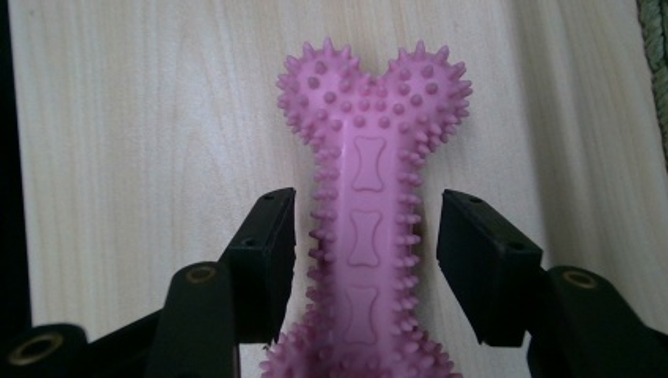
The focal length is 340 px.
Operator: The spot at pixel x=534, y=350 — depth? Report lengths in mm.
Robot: Around 65 millimeters
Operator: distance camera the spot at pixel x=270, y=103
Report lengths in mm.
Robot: Around 128 millimeters
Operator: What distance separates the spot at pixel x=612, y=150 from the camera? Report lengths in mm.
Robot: Around 119 millimeters
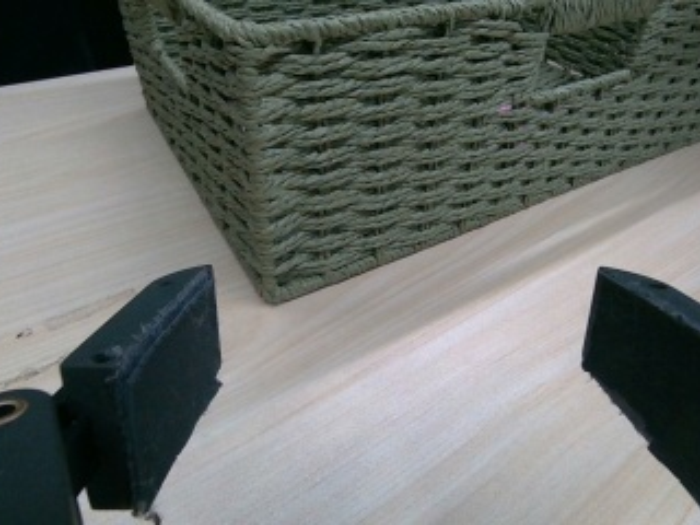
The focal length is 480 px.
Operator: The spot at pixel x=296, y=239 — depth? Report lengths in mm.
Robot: Around 216 millimeters
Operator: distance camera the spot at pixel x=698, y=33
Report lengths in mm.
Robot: Around 288 millimeters
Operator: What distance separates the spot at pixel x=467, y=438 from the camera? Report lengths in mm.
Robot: Around 184 millimeters
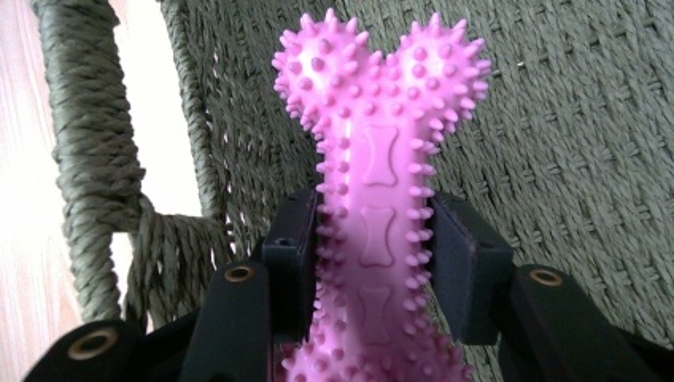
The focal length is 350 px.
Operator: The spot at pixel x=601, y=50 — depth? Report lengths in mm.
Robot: Around 150 millimeters
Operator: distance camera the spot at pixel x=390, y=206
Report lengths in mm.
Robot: Around 75 millimeters
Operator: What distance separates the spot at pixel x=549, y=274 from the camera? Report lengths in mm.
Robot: Around 64 millimeters
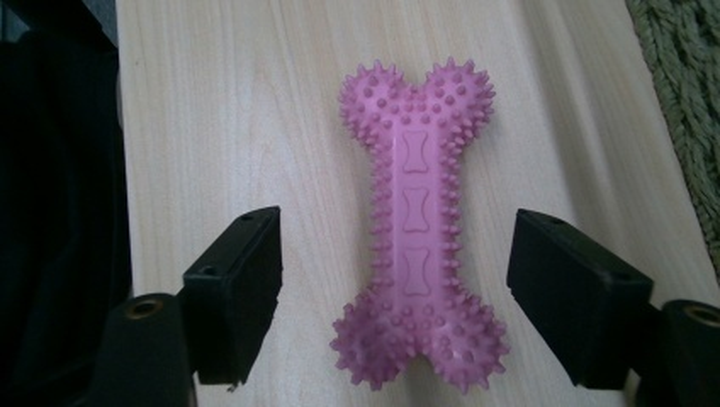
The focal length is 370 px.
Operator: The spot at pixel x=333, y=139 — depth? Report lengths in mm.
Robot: Around 163 millimeters
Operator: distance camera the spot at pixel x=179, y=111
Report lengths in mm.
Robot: Around 174 millimeters
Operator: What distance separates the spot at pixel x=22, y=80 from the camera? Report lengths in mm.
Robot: Around 255 millimeters
